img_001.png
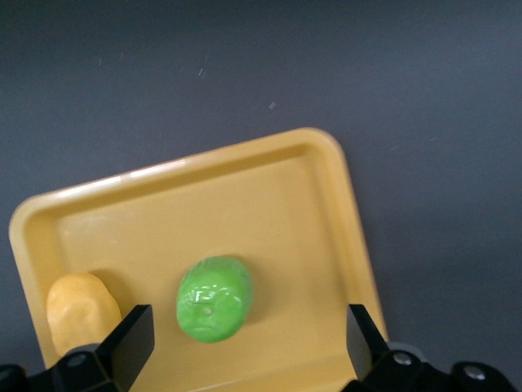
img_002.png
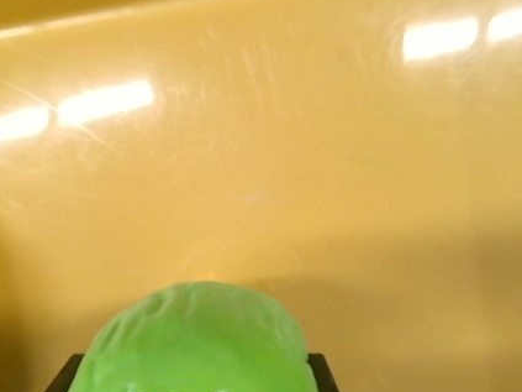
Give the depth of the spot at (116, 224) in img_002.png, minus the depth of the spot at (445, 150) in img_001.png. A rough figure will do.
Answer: -160 millimetres
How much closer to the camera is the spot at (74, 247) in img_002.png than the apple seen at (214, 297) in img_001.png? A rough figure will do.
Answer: 94 millimetres
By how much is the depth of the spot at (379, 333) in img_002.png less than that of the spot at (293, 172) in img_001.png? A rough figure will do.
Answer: 155 millimetres
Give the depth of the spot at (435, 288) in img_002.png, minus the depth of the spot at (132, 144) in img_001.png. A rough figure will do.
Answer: -156 millimetres
